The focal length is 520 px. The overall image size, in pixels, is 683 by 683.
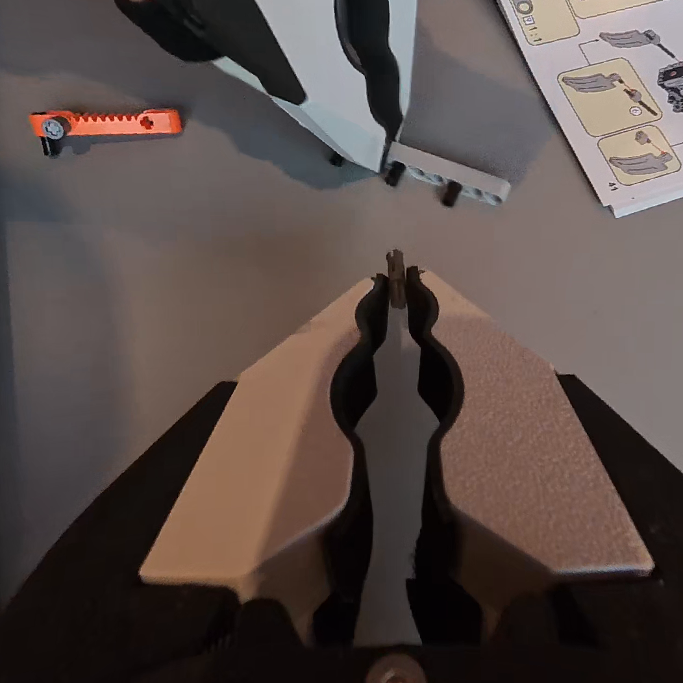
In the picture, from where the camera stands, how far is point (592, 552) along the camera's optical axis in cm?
6.3

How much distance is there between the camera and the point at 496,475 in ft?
0.25

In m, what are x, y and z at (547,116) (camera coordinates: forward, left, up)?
(0.207, -0.089, 0.095)

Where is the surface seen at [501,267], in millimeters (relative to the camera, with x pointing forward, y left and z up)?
(187, -62, 28)

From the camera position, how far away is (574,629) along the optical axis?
0.06 meters

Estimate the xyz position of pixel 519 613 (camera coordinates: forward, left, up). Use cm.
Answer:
(5.8, -2.1, -3.1)

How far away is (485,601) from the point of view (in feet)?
0.23

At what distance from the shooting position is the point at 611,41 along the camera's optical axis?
21.3 centimetres

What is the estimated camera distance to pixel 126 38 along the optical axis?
251 mm

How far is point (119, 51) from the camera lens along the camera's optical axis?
0.814 feet

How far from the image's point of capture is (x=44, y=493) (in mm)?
183

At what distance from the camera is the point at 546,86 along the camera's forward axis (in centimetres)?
21.0
